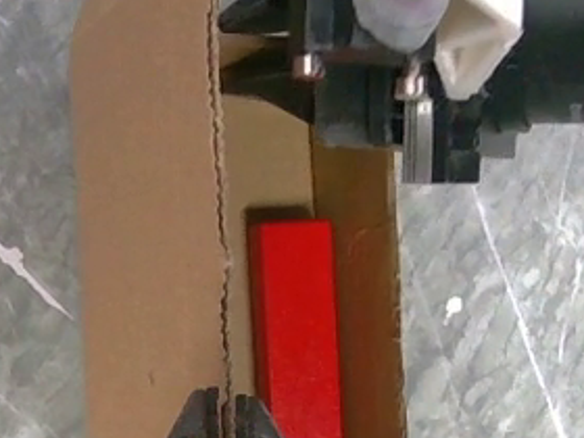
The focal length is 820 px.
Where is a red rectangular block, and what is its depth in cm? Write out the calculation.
Position in the image: (293, 290)
Endpoints: (255, 340), (337, 336)
Apparent size = √((337 − 255)² + (340 − 336)²) = 82 px
Physical size ≈ 3.1 cm
Distance from the camera = focal length × physical size ÷ apparent size = 820 × 3.1 ÷ 82 = 31.0 cm
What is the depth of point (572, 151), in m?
0.357
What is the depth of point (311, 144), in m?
0.314
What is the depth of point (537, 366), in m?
0.351
